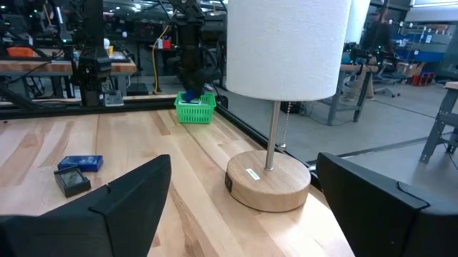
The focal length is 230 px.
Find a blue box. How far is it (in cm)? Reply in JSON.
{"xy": [88, 163], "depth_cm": 40.0}
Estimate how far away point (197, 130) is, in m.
0.61
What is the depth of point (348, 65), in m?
2.94
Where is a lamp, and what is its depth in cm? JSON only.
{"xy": [287, 33], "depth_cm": 25.0}
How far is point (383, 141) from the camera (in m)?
2.86
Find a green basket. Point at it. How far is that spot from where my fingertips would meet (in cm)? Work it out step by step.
Where the fingertips would meet: at (249, 168), depth ≈ 10.9 cm
Green basket: at (193, 114), depth ≈ 64.3 cm
Ahead = object depth - fingertip depth = 64.3 - 10.9 = 53.4 cm
Right of the fingertips ≈ -10.2 cm
Down from the fingertips ≈ -5.7 cm
Total distance = √(ahead² + right² + down²) = √(53.4² + (-10.2)² + (-5.7)²) = 54.7 cm
